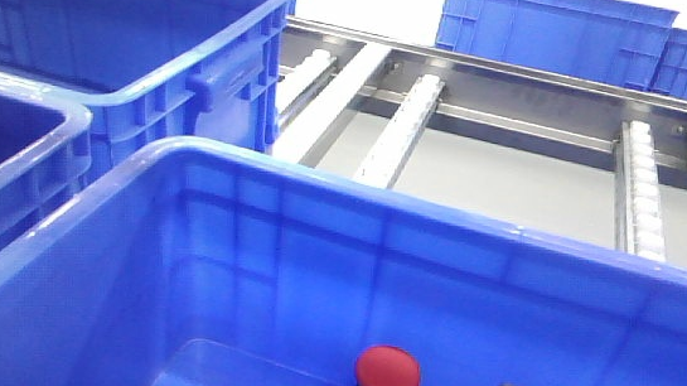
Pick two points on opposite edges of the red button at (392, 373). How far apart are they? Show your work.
Real size ≈ 3.6 cm
Edge pixels: (356, 373), (419, 373)
Apparent size = 419 − 356 = 63 px
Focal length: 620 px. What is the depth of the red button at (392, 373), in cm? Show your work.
Distance from the camera = focal length × real size / apparent size = 620 × 3.6 / 63 = 35.4 cm
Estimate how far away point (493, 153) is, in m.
0.86
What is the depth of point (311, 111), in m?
0.75
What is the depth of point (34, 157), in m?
0.33
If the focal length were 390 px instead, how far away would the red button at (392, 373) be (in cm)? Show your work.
Distance from the camera = focal length × real size / apparent size = 390 × 3.6 / 63 = 22.3 cm
